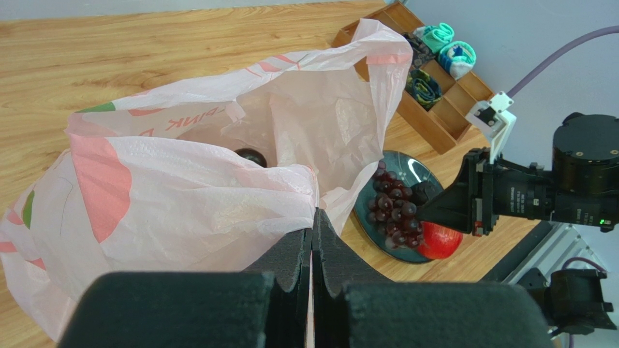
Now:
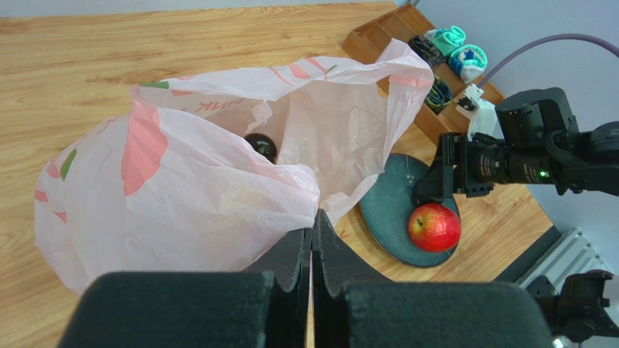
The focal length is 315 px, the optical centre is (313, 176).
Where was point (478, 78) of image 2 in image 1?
[467, 74]
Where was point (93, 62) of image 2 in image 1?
[79, 65]
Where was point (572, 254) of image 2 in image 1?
[563, 246]
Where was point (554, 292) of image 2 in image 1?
[546, 283]
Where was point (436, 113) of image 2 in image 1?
[426, 109]
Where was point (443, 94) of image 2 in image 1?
[433, 90]
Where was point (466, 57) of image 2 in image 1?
[455, 53]
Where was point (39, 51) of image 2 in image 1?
[24, 55]
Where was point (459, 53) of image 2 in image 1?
[448, 50]
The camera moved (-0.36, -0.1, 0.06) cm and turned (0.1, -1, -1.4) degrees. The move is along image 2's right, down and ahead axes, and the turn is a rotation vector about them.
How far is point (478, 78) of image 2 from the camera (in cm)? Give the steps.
Same point in image 1: (467, 74)
Lens distortion: small
Without the rotation = (467, 74) rotated by (-0.1, 1, 1.4) degrees = (476, 78)
Disparity in x = 476 - 478 = -2 px, too small to triangulate
Depth by eye ≈ 78.5 cm
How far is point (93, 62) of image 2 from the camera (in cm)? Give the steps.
Same point in image 1: (79, 65)
Lens distortion: small
Without the rotation = (79, 65) rotated by (-0.1, 1, 1.4) degrees = (90, 61)
Disparity in x = 90 - 93 = -3 px, too small to triangulate
Depth by eye ≈ 47.4 cm
